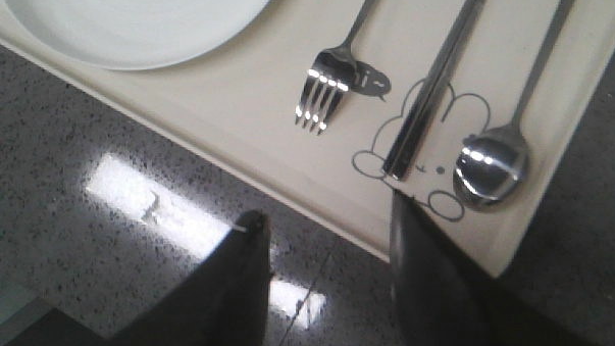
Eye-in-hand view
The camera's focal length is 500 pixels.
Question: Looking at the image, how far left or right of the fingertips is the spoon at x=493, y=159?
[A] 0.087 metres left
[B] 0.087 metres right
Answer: B

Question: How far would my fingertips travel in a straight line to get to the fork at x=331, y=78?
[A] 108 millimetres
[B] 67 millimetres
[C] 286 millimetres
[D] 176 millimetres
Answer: D

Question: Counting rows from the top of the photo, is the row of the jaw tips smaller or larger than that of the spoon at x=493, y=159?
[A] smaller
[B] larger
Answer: B

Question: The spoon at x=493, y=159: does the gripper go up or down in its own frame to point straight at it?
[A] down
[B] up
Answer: A

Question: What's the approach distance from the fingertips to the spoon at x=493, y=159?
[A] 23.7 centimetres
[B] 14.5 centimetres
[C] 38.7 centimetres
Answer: B

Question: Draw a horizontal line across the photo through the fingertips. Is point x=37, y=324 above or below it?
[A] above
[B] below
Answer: B

